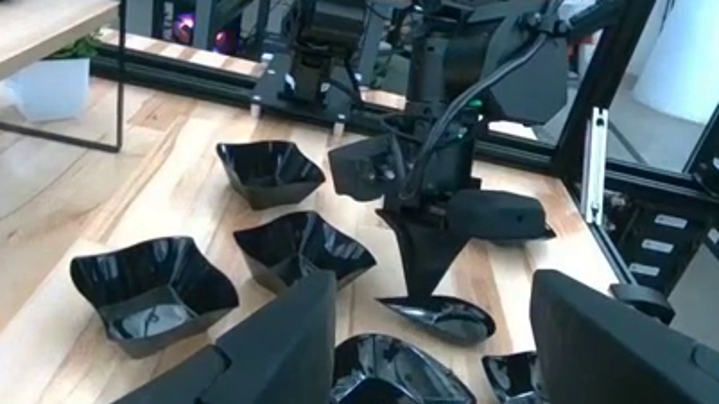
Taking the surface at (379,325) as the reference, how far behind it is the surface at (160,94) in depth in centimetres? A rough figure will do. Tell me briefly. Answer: Approximately 29 cm.
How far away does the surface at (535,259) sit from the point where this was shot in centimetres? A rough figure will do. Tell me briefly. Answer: Around 59 cm.
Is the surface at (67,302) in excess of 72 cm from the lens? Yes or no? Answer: No
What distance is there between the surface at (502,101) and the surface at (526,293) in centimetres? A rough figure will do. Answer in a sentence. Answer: My estimate is 23 cm.
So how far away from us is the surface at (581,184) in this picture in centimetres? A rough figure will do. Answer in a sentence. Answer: It's roughly 72 cm from the lens.
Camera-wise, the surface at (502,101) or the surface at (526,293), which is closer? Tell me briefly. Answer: The surface at (502,101), I think.
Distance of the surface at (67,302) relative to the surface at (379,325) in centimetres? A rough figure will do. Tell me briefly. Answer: ~23 cm
